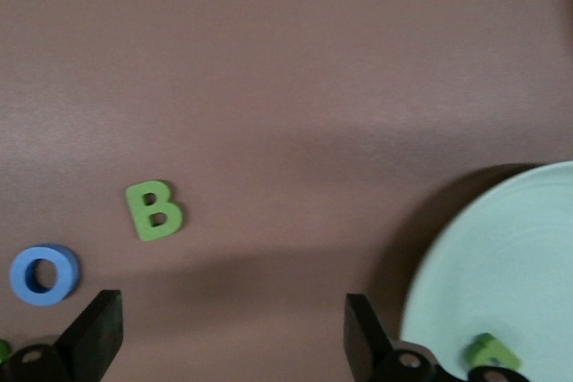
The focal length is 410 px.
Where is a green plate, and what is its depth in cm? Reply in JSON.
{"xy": [504, 272], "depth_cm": 23.4}
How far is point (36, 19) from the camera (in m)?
0.217
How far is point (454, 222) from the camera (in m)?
0.208
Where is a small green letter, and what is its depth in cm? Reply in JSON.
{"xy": [147, 198], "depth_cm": 22.3}
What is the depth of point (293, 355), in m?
0.232
